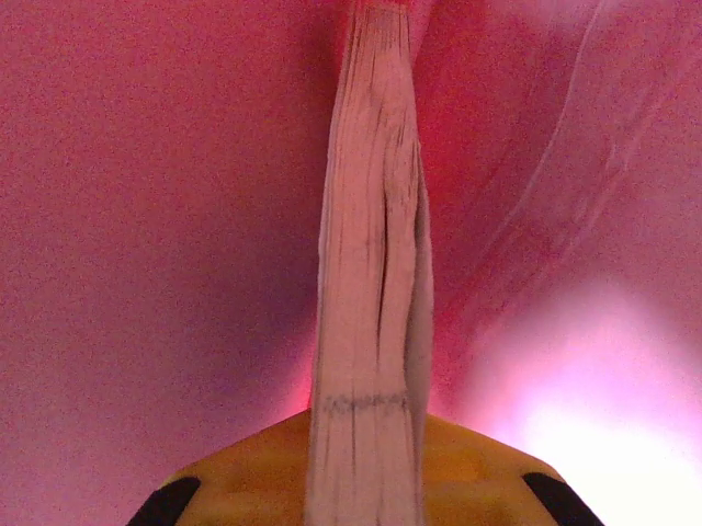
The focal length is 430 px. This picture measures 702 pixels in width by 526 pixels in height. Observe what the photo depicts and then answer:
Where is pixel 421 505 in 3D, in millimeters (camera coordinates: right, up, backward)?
(9, -31, -54)

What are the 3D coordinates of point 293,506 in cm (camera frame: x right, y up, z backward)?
(-0.8, -3.3, -5.7)

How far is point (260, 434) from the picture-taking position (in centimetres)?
7.6

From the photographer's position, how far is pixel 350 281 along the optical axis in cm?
6.1

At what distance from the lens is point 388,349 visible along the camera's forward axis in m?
0.06

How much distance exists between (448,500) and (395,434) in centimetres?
1.4

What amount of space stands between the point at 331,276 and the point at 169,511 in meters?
0.04

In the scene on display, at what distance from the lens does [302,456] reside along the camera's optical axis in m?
0.07

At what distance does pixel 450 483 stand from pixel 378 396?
0.02 m

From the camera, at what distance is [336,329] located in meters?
0.06

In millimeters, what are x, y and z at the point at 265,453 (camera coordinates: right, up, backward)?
(-15, -31, -70)

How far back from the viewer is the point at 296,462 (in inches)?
2.67

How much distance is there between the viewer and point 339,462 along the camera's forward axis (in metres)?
0.05

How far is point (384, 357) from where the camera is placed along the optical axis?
58mm

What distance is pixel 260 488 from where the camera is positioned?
0.06 m
